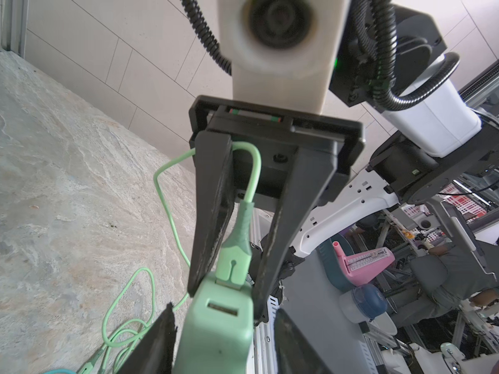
What planar nudge makes the fingers point straight at the green plug at (x=236, y=252)? In centimetres, please. 0.5cm to the right / 2.3cm up.
What's the range from the camera to the green plug at (x=236, y=252)? In centimetres, please. 9.6cm.
